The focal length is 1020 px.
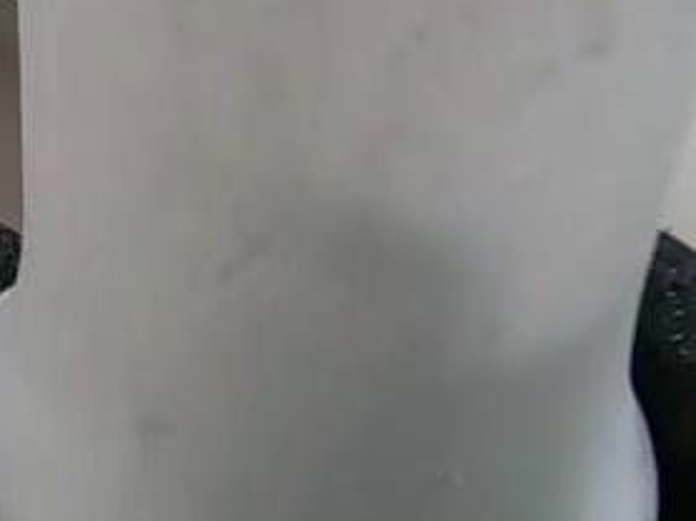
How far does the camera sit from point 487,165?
0.064 meters

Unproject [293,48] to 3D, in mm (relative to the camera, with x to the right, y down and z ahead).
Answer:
(-3, -13, 60)

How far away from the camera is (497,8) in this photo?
0.061m

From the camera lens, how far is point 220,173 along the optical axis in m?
0.061

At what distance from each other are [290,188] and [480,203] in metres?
0.012

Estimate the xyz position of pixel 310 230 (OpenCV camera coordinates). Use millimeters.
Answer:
(-2, -2, 62)

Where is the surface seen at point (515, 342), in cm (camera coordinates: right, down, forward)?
(1.0, 0.5, 6.4)

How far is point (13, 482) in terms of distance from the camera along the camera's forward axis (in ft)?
0.202

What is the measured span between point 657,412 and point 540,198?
0.018m

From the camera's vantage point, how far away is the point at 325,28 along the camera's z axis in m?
0.060

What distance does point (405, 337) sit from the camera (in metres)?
0.062

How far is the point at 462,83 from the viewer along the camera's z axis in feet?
0.203

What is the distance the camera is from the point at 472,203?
0.209 feet

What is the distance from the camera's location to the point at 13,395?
6.1 centimetres

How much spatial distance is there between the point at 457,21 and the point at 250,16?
1.2 centimetres
